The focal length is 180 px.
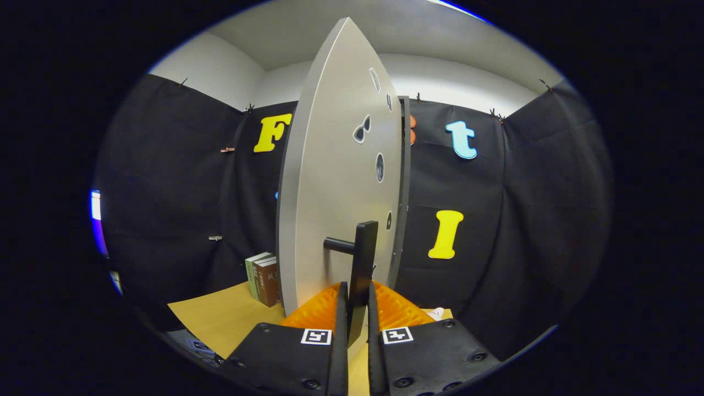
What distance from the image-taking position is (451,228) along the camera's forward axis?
2.938 feet

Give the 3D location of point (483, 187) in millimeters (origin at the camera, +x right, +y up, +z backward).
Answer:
(727, 115, -849)

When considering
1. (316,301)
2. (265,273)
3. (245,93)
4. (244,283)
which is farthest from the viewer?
(245,93)

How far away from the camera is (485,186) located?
84.5 centimetres

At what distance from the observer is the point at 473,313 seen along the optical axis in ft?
2.768

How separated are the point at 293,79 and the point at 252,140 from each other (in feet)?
2.507

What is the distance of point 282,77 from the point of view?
44.54 inches

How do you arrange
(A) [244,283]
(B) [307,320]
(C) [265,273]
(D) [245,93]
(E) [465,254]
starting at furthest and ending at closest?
1. (D) [245,93]
2. (E) [465,254]
3. (A) [244,283]
4. (C) [265,273]
5. (B) [307,320]

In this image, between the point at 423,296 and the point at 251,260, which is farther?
the point at 423,296

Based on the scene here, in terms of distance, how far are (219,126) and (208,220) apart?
2.328 feet

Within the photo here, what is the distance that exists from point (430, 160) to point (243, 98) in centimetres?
162.3

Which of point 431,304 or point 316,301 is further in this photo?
point 431,304

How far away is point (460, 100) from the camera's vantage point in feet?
2.845

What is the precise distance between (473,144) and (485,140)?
111mm

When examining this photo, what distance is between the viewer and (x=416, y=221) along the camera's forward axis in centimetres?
93.2

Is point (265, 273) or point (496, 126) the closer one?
point (265, 273)

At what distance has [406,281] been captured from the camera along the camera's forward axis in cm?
93.8

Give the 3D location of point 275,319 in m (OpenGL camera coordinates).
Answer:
(-0.315, -0.507, -0.509)

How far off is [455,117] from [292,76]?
135.3 cm

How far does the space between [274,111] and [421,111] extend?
943mm

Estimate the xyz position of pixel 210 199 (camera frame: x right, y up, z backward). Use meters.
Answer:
(-0.895, 0.041, -0.837)

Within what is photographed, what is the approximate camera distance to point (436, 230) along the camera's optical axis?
912 millimetres

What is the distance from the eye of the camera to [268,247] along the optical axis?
940mm
